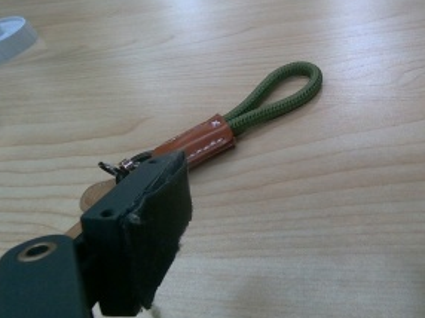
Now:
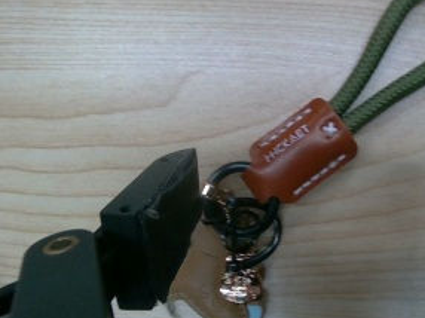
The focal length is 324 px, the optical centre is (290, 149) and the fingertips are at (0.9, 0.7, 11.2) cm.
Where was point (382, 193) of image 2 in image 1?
[254, 174]
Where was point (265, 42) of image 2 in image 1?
[195, 101]
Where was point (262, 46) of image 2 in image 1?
[192, 103]
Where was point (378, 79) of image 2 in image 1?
[257, 108]
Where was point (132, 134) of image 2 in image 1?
[95, 149]
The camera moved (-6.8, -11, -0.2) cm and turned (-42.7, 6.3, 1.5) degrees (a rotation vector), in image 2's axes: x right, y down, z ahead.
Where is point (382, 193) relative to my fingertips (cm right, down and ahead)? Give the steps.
In image 1: (254, 174)
Lens distortion: small
With the camera's turn undone = (254, 174) rotated by (42.7, -6.3, -1.5) degrees = (197, -108)
Parallax in y = -108 - 193 = -301 px
Pixels from centre = -108 - 149 = -257 px
Depth = (focal length * move down - pixels from centre * move ahead) / parallax = (324 * (-11) - (-257) * (-0.2)) / (-301) = (-3564 - 51.4) / (-301) = -3615.4 / (-301) = 12.0 cm
Right of the camera = (x - centre x) * depth / focal length = (382 - 290) * 12.0 / 324 = 3.4 cm
Down from the camera = (y - centre y) * depth / focal length = (193 - 149) * 12.0 / 324 = 1.6 cm
From the fingertips = (right, down, depth) - fingertips = (3.4, 1.6, 12.0) - (0.9, 0.7, 11.2) = (2.5, 0.9, 0.8) cm
Between the fingers? maybe
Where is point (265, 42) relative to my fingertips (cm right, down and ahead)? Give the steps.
In image 1: (195, 101)
Lens distortion: small
With the camera's turn undone = (195, 101) rotated by (42.7, -6.3, -1.5) degrees = (76, -263)
Parallax in y = -263 - 42 = -305 px
Pixels from centre = -263 - 149 = -412 px
Depth = (focal length * move down - pixels from centre * move ahead) / parallax = (324 * (-11) - (-412) * (-0.2)) / (-305) = (-3564 - 82.4) / (-305) = -3646.4 / (-305) = 12.0 cm
Right of the camera = (x - centre x) * depth / focal length = (265 - 290) * 12.0 / 324 = -0.9 cm
Down from the camera = (y - centre y) * depth / focal length = (42 - 149) * 12.0 / 324 = -4.0 cm
From the fingertips = (right, down, depth) - fingertips = (-0.9, -4.0, 12.0) - (0.9, 0.7, 11.2) = (-1.8, -4.7, 0.8) cm
Between the fingers? no
